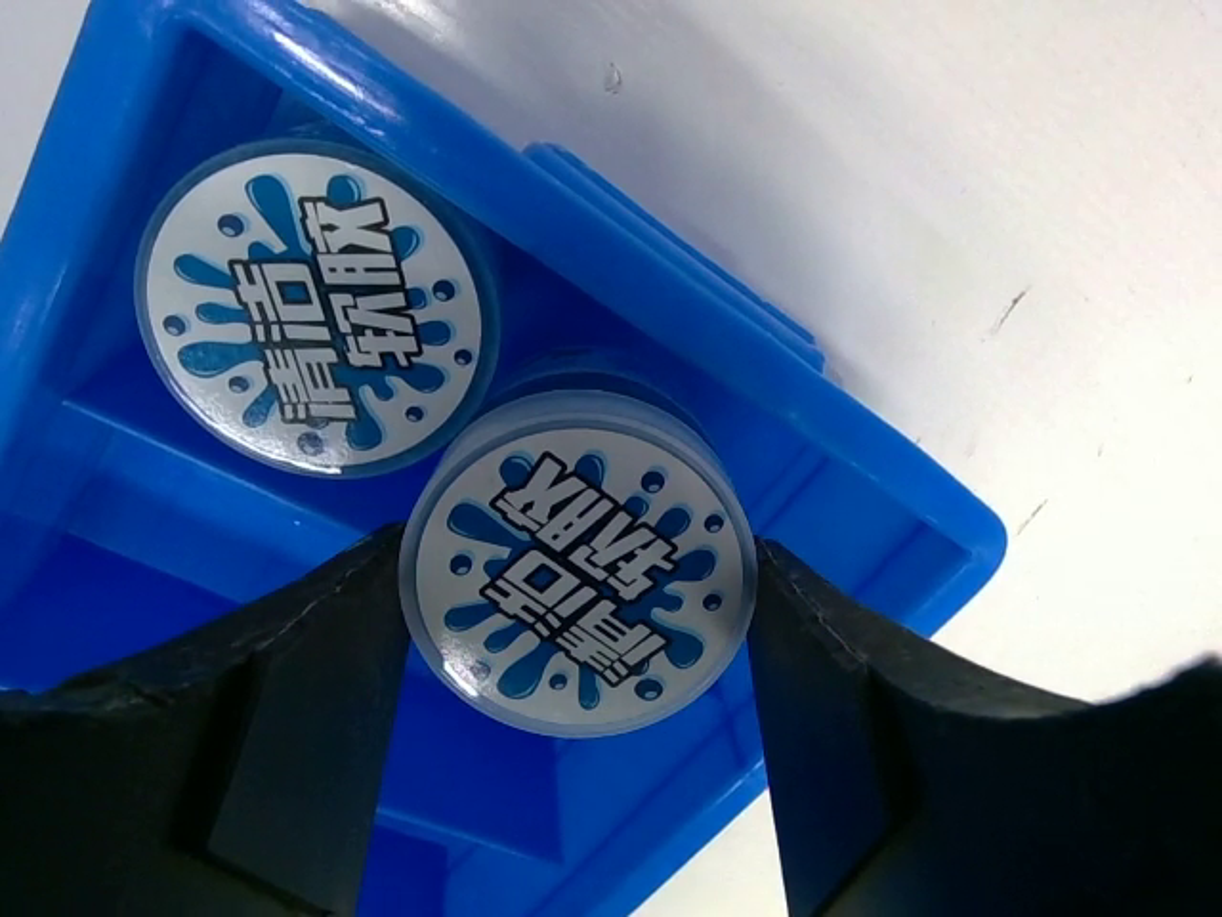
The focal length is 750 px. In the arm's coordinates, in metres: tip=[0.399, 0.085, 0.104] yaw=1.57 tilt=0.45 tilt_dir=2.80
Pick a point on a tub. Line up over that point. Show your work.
Tub: at (577, 583)
Going straight down, the gripper lands at: (580, 549)
Gap right in the picture ≈ -0.003 m
Gap up in the picture ≈ 0.006 m, after correcting for the viewing angle (in raw pixels, the point is below the landing spot)
Picture right, in the arm's axes = (cos(yaw), sin(yaw)) = (cos(1.57), sin(1.57)) = (0.001, 1.000)
Picture up, in the arm's axes = (-sin(yaw), cos(yaw)) = (-1.000, 0.001)
Move = gap right · picture right + gap up · picture up = -0.003 · (0.001, 1.000) + 0.006 · (-1.000, 0.001) = (-0.006, -0.003) m
Goal = tip + move = (0.399, 0.085) + (-0.006, -0.003) = (0.393, 0.082) m
Length of the move = √((-0.006)² + (-0.003)²) = 0.007 m
Lined up to begin with (within 0.02 m)? 0.007 < 0.02, so yes
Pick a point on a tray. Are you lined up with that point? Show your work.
Tray: at (879, 518)
Going straight down, the gripper lands at: (580, 549)
Gap right in the picture ≈ 0.081 m
Gap up in the picture ≈ -0.017 m, after correcting for the viewing angle (in raw pixels, the point is above the landing spot)
Picture right, in the arm's axes = (cos(yaw), sin(yaw)) = (cos(1.57), sin(1.57)) = (0.001, 1.000)
Picture up, in the arm's axes = (-sin(yaw), cos(yaw)) = (-1.000, 0.001)
Move = gap right · picture right + gap up · picture up = 0.081 · (0.001, 1.000) + (-0.017) · (-1.000, 0.001) = (0.017, 0.081) m
Goal = tip + move = (0.399, 0.085) + (0.017, 0.081) = (0.416, 0.166) m
Length of the move = √(0.017² + 0.081²) = 0.083 m
Lined up (within 0.02 m)? 0.083 ≥ 0.02, so no
